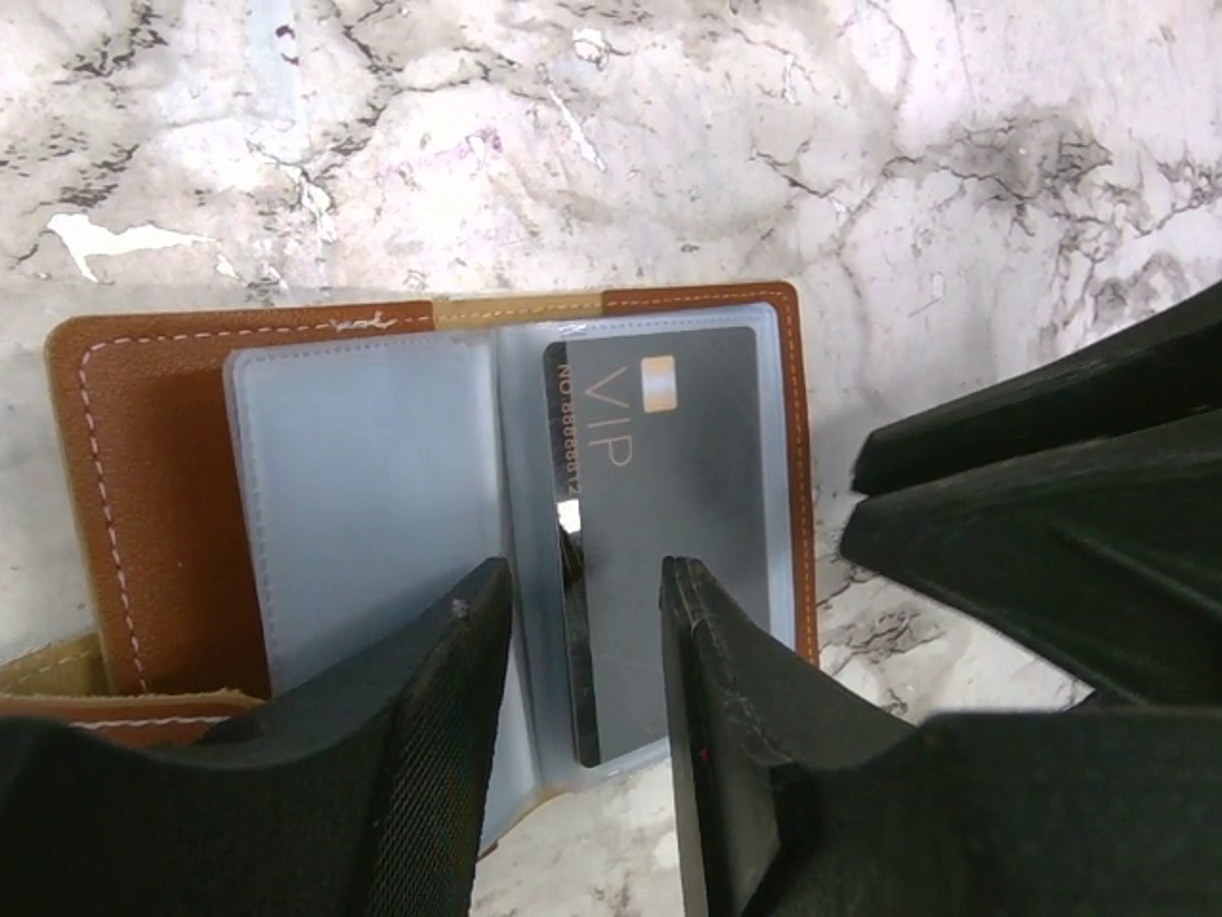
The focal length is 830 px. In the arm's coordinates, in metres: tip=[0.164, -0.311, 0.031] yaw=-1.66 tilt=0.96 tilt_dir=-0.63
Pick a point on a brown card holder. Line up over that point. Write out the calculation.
Brown card holder: pixel (163, 673)
Where the gripper would land: (560, 564)
Offset right in the picture: about -0.065 m
Offset up in the picture: about -0.011 m
Picture right, in the arm's axes = (cos(yaw), sin(yaw)) = (cos(-1.66), sin(-1.66)) = (-0.089, -0.996)
Picture up, in the arm's axes = (-sin(yaw), cos(yaw)) = (0.996, -0.089)
Move = offset right * picture right + offset up * picture up = -0.065 * (-0.089, -0.996) + (-0.011) * (0.996, -0.089) = (-0.005, 0.066) m
Target = tip + move = (0.164, -0.311) + (-0.005, 0.066) = (0.159, -0.245) m
Length of the move = sqrt((-0.005)^2 + 0.066^2) = 0.066 m
Lined up before the move (within 0.02 m)? 0.066 >= 0.02, so no
